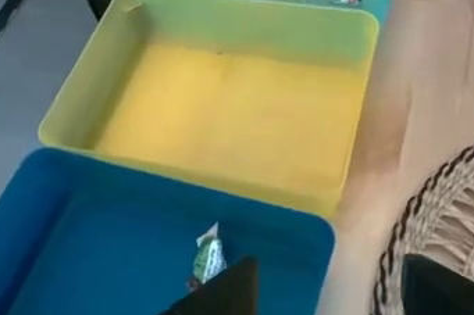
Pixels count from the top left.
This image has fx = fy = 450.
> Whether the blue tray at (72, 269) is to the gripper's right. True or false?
false
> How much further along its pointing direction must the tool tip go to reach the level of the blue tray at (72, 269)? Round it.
24 centimetres
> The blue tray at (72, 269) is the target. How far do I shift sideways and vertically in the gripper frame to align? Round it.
18 centimetres left, 13 centimetres down
